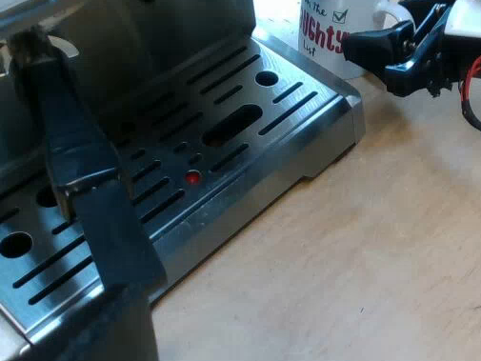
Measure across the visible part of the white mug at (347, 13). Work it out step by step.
Actual size ≈ 9.9 cm
Edge pixels: (301, 13), (409, 13)
Apparent size = 409 − 301 = 108 px
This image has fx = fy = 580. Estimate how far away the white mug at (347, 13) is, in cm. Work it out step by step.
Distance from the camera = focal length × actual size / apparent size = 580 × 9.9 / 108 = 53.2 cm
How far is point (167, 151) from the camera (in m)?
0.411
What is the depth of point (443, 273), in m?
0.433
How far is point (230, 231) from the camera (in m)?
0.406
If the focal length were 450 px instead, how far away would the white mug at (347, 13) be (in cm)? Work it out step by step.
Distance from the camera = focal length × actual size / apparent size = 450 × 9.9 / 108 = 41.2 cm
